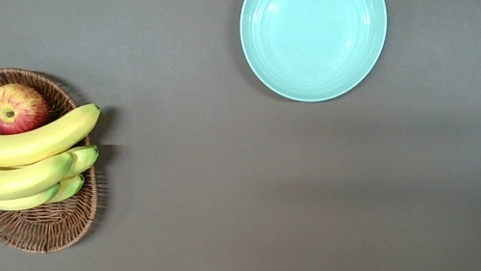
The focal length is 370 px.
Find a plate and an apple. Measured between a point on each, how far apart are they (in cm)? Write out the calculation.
Plate: at (313, 17), depth ≈ 51.9 cm
Apple: at (16, 108), depth ≈ 49.3 cm
Difference in the image plane ≈ 42.1 cm
Depth difference = 51.9 − 49.3 = 2.6 cm
Straight-line distance = √(difference in the image plane² + depth difference²) = √(42.1² + 2.6²) = 42.2 cm
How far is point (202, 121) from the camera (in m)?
0.561
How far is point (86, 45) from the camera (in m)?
0.538
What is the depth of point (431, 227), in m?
0.593
